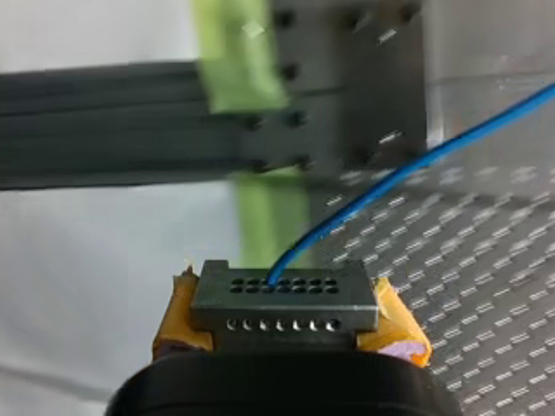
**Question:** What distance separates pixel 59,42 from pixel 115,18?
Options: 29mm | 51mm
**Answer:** 51mm

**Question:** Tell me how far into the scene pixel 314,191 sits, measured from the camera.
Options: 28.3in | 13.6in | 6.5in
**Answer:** 13.6in

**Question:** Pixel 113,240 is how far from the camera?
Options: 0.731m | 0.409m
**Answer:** 0.409m

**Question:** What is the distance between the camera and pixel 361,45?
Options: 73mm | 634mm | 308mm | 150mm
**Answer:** 308mm

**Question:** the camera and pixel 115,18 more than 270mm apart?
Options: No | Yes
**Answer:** Yes

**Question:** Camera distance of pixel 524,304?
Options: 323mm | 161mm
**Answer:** 323mm

